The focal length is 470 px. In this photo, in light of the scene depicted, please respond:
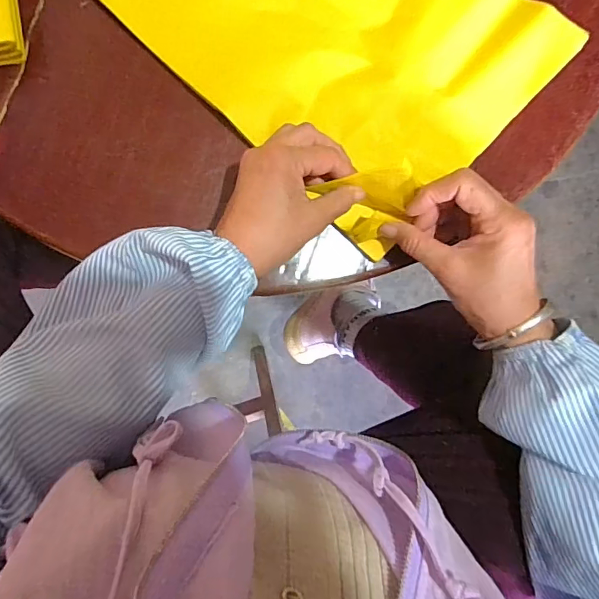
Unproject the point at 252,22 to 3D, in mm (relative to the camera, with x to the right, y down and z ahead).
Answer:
(-41, -236, 372)

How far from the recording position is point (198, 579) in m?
0.20

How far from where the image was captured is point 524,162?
427 millimetres

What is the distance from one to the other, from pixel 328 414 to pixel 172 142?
2.189 feet

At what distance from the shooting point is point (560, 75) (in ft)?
1.39

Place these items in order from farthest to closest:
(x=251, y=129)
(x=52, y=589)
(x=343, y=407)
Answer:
(x=343, y=407) → (x=251, y=129) → (x=52, y=589)

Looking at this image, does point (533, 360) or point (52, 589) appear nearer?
point (52, 589)

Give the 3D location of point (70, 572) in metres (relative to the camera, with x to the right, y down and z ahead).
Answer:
(-0.086, 0.100, 0.181)

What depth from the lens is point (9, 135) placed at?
36.4 centimetres

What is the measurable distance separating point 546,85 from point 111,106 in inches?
15.09

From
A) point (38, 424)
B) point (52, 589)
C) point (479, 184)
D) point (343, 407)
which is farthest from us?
point (343, 407)

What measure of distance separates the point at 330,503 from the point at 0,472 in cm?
17.2

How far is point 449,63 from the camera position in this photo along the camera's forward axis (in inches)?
15.40

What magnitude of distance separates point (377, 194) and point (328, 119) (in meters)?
0.08

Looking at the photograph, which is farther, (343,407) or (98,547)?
(343,407)

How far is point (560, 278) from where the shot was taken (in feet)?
3.23

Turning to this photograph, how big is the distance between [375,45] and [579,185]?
0.78 metres

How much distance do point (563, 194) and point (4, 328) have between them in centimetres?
101.7

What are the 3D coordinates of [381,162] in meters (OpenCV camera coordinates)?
(0.066, -0.115, 0.384)

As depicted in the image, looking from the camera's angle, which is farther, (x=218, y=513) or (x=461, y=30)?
(x=461, y=30)

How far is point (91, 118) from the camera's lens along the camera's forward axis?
0.37 meters

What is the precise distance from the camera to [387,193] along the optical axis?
1.220ft

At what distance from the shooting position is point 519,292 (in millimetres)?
345
